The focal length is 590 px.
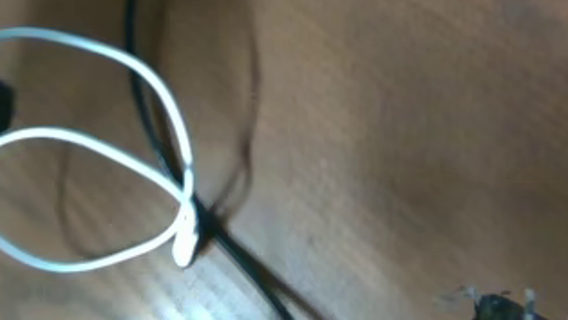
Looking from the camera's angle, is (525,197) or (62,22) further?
(62,22)

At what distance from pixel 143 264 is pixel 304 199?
0.07 meters

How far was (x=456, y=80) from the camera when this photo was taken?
0.23m

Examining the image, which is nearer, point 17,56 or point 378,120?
point 378,120

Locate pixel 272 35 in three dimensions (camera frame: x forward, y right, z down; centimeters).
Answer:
(24.9, -0.6, -5.2)

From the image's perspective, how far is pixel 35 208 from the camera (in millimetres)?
256

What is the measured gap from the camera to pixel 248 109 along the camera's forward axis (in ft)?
0.81

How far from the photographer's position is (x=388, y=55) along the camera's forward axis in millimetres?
239

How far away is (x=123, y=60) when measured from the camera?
0.26m

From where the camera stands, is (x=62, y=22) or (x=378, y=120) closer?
(x=378, y=120)

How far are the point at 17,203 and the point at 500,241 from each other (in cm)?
20.1

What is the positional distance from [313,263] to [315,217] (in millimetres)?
17

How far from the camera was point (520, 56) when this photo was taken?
0.23m

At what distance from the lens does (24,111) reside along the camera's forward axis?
0.27 meters

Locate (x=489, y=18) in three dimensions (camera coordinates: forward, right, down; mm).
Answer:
(235, 74, -53)

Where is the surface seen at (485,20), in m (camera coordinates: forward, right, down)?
(0.235, 0.073, -0.052)

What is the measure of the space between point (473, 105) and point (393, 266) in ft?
0.21

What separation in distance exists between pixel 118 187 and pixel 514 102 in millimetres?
158

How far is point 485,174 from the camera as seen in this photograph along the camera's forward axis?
227mm

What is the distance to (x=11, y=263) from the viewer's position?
254mm

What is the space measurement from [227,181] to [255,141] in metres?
0.02
